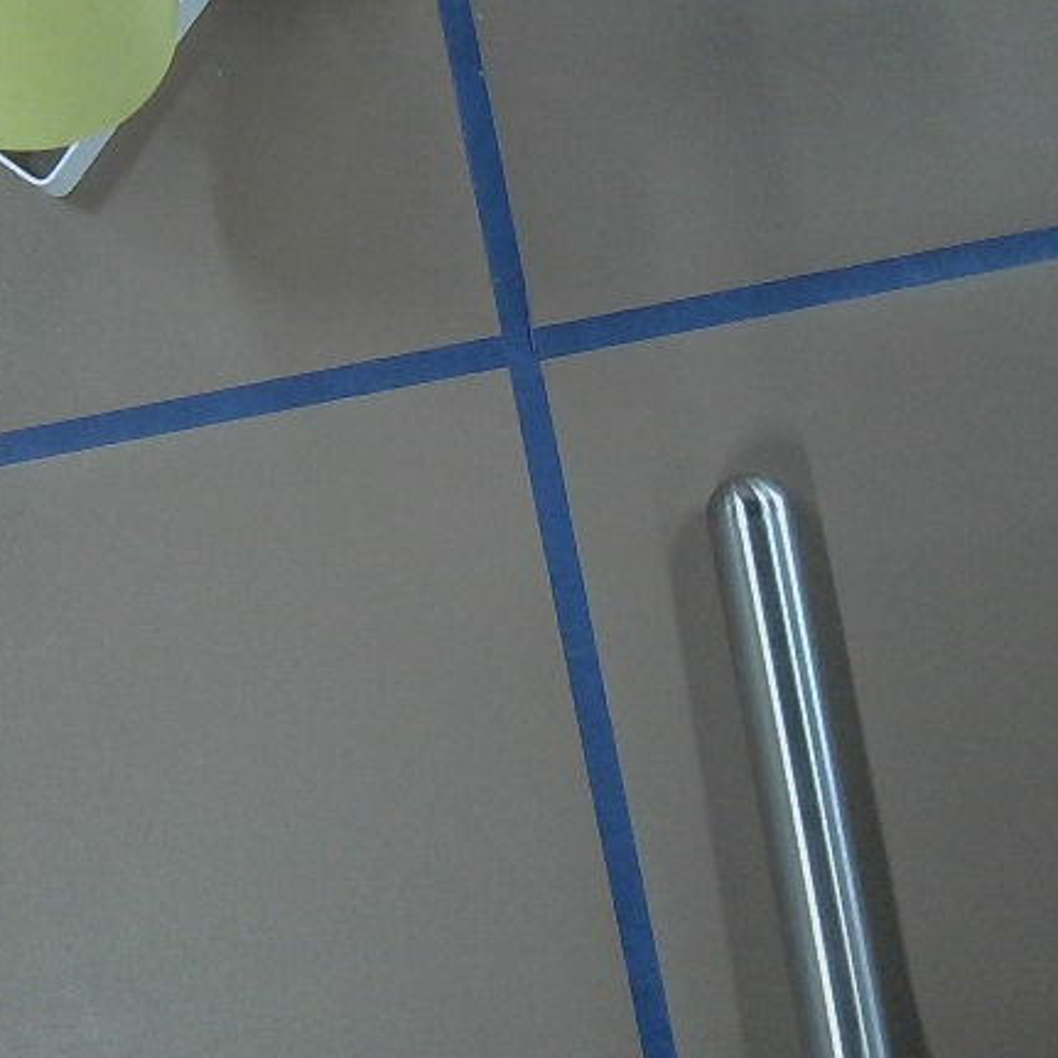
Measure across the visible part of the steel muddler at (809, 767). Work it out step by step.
Physical size ≈ 2.3 cm
Endpoints: (758, 777), (838, 763)
Apparent size = √((838 - 758)² + (777 - 763)²) = 81 px
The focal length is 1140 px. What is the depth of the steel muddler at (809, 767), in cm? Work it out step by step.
Depth = focal length · physical size / apparent size = 1140 · 2.3 / 81 = 32.4 cm
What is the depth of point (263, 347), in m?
0.345
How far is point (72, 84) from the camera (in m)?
0.246
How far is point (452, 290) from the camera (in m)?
0.344
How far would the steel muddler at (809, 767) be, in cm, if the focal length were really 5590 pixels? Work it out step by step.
Depth = focal length · physical size / apparent size = 5590 · 2.3 / 81 = 158.7 cm
